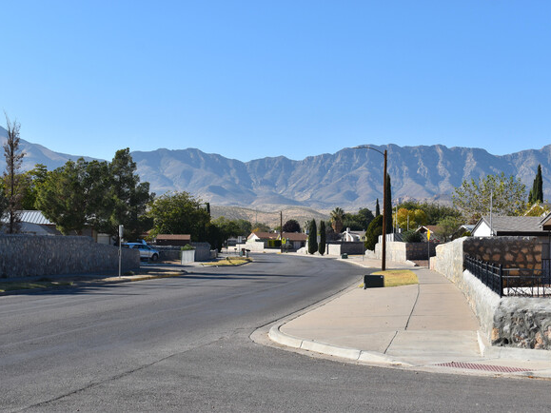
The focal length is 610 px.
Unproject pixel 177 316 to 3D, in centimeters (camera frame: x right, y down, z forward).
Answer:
(-265, 298, 1655)

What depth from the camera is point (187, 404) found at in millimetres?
7263

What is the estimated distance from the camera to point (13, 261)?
99.8 ft

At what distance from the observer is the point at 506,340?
10580mm

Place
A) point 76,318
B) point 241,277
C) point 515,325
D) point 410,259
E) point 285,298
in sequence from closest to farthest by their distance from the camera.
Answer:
point 515,325, point 76,318, point 285,298, point 241,277, point 410,259

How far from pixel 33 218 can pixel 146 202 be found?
1201 cm

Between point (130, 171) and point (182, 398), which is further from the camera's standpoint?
point (130, 171)

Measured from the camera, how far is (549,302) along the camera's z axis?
34.6 feet

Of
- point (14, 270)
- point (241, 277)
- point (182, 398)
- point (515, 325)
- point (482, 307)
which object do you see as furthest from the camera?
point (241, 277)

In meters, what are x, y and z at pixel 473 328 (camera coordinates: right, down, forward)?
(4.32, 2.67, 13.41)

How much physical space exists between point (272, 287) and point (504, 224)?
21.5m

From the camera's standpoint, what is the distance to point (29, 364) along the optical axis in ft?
31.2

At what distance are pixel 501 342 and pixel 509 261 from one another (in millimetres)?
13804

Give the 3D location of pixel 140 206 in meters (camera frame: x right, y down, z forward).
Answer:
(-14.23, 0.05, 64.36)

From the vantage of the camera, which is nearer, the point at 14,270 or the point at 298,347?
the point at 298,347

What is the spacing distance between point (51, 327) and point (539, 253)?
17.8 meters

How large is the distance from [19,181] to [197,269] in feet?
56.5

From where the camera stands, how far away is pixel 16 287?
2471 centimetres

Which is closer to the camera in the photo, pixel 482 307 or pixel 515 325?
pixel 515 325

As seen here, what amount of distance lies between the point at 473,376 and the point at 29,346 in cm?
777

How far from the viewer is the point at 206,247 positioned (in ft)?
236

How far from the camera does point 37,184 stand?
78.6m

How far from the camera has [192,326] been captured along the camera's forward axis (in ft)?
47.8
